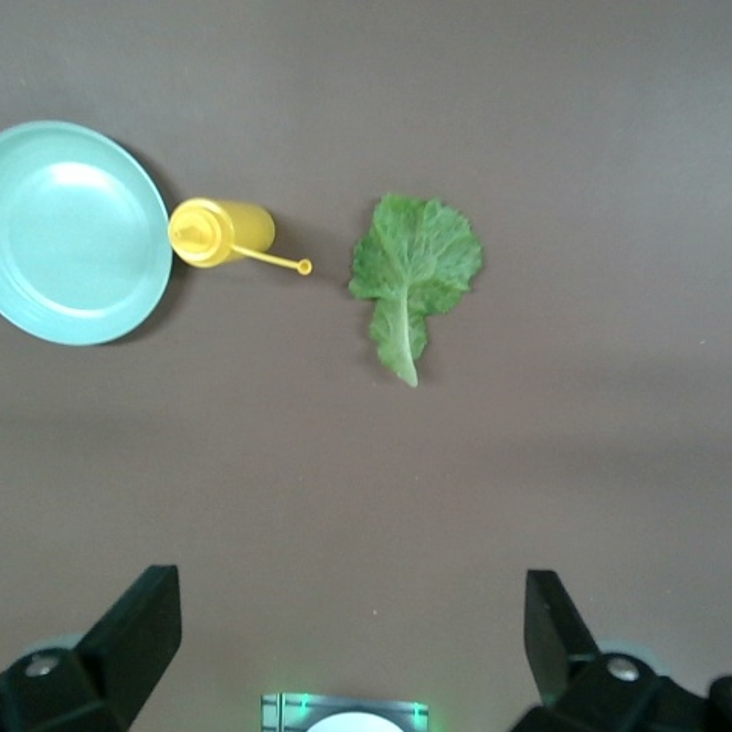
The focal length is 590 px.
Input: Report the horizontal and vertical correction that brings the gripper in line with the bottle. Write numbers in words.
Output: Eleven centimetres left, thirteen centimetres up
Input: does the leaf fall within 28 centimetres of gripper tips
Yes or no?
Output: No
Input: Distance from the jaw tips to the bottle along the approach axis? Write numbers in words.
Output: Twenty-seven centimetres
